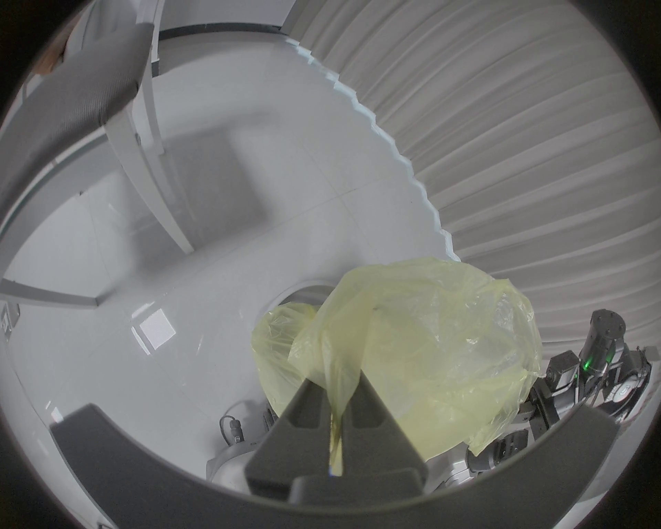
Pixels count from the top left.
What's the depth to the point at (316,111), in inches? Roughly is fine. 30
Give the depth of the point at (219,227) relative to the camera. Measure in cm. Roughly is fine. 46
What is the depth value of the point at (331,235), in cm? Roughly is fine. 64
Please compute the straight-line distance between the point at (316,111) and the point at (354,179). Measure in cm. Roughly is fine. 46
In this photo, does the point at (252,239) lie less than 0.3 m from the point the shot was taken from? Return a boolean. false
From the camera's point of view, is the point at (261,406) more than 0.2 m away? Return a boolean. true
